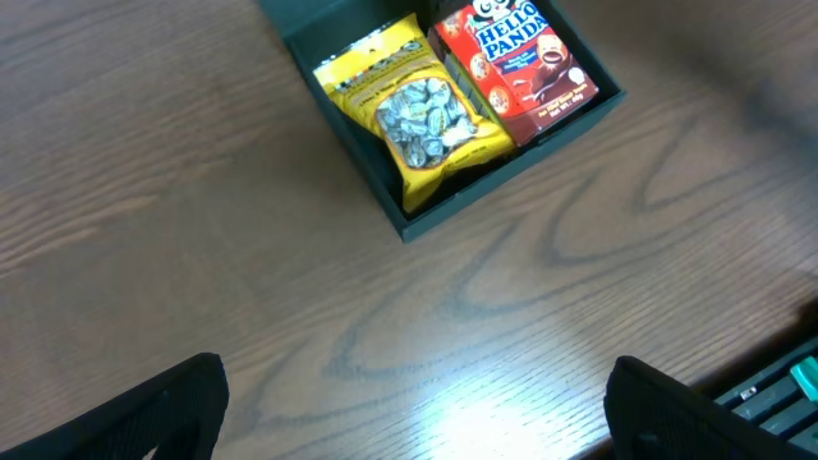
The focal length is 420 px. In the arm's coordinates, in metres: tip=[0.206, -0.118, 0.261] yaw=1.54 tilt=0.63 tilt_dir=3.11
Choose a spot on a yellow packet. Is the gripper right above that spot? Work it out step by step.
Yellow packet: pixel (387, 83)
Where the gripper would land: (410, 325)
Offset right in the picture ≈ -0.022 m
Offset up in the picture ≈ 0.204 m
Picture right, in the arm's axes = (cos(yaw), sin(yaw)) = (cos(1.54), sin(1.54)) = (0.031, 1.000)
Picture up, in the arm's axes = (-sin(yaw), cos(yaw)) = (-1.000, 0.031)
Move = offset right * picture right + offset up * picture up = -0.022 * (0.031, 1.000) + 0.204 * (-1.000, 0.031) = (-0.205, -0.016) m
Goal = tip + move = (0.206, -0.118) + (-0.205, -0.016) = (0.001, -0.134) m
Length of the move = sqrt((-0.205)^2 + (-0.016)^2) = 0.206 m
Lined up (within 0.02 m)? 0.206 >= 0.02, so no
